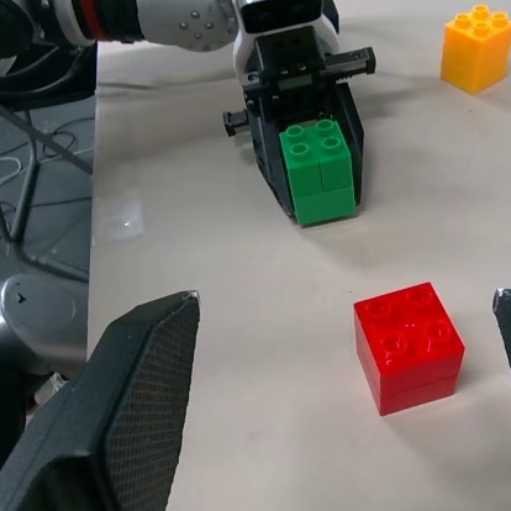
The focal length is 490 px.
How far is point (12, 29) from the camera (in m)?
0.276
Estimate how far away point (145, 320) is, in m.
0.080
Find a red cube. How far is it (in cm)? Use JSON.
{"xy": [410, 347], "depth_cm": 15.8}
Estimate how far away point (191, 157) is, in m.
0.308
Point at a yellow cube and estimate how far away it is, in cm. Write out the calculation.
Position in the image: (478, 38)
Endpoints: (467, 92), (485, 5)
Apparent size = sqrt((485 - 467)^2 + (92 - 5)^2) = 89 px
Actual size ≈ 5.3 cm
Distance from the camera = focal length * actual size / apparent size = 490 * 5.3 / 89 = 29.2 cm
